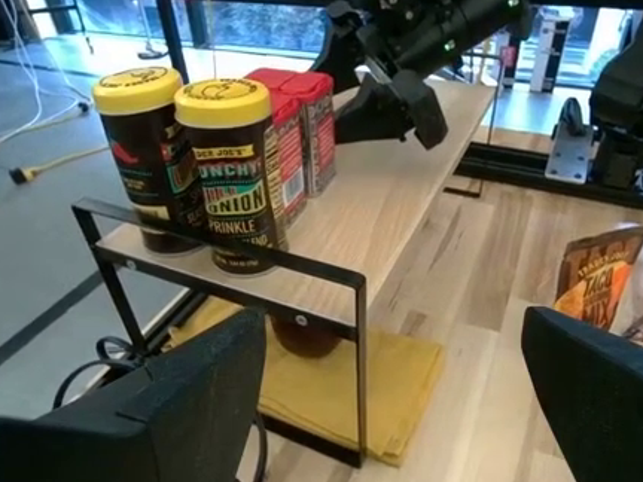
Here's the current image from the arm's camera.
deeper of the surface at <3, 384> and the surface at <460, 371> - the surface at <3, 384>
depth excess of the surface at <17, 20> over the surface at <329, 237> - 3.428m
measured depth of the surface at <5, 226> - 2.049m
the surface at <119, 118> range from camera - 0.265m
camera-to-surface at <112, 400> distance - 0.065m
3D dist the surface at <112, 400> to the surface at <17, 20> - 4.654m
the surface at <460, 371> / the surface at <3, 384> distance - 1.446m
